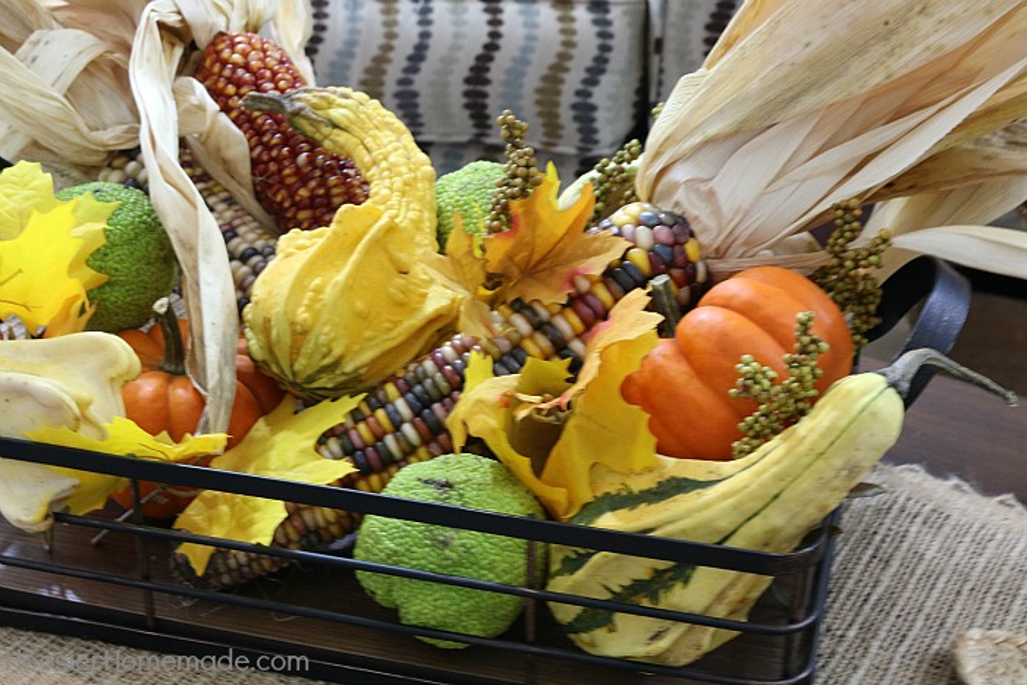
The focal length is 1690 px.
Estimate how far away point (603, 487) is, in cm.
58.5
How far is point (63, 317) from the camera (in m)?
0.647
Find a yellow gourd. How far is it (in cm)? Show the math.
Pixel: (351, 258)
Opposite edges: (333, 396), (368, 97)
Size in pixels = sqrt((368 - 333)^2 + (396 - 97)^2) = 301 px
Actual size ≈ 11.5 cm
Depth = focal length * actual size / size in pixels = 1690 * 11.5 / 301 = 64.6 cm
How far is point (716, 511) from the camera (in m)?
0.560
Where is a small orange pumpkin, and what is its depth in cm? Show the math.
Pixel: (721, 346)
Opposite edges: (650, 423), (817, 288)
Size in pixels = sqrt((817 - 650)^2 + (423 - 288)^2) = 215 px
Actual size ≈ 7.6 cm
Depth = focal length * actual size / size in pixels = 1690 * 7.6 / 215 = 59.7 cm
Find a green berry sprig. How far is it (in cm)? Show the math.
Pixel: (853, 270)
Opposite edges: (848, 200), (859, 348)
Size in pixels = sqrt((859 - 848)^2 + (348 - 200)^2) = 148 px
Actual size ≈ 5.6 cm
Depth = focal length * actual size / size in pixels = 1690 * 5.6 / 148 = 63.9 cm
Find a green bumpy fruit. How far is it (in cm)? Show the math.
Pixel: (451, 549)
Opposite edges: (427, 641), (476, 455)
Size in pixels = sqrt((476 - 427)^2 + (641 - 455)^2) = 192 px
Actual size ≈ 6.7 cm
Depth = focal length * actual size / size in pixels = 1690 * 6.7 / 192 = 59.0 cm
